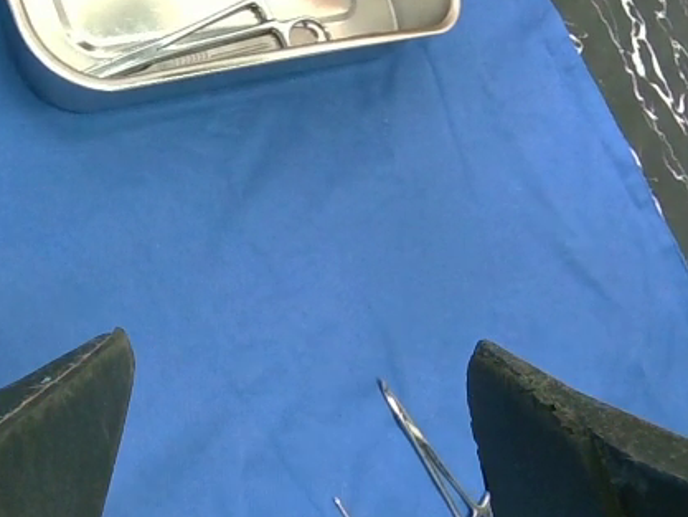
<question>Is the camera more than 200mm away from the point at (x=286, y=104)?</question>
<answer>yes</answer>
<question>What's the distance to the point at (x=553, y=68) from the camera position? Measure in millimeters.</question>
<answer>472</answer>
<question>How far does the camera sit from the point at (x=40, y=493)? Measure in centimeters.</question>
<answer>9.7</answer>
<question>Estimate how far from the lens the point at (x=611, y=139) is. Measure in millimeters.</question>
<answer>493</answer>
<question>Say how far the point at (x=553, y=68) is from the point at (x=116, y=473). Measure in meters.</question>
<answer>0.393</answer>
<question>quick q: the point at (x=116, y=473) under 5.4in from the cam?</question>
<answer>no</answer>
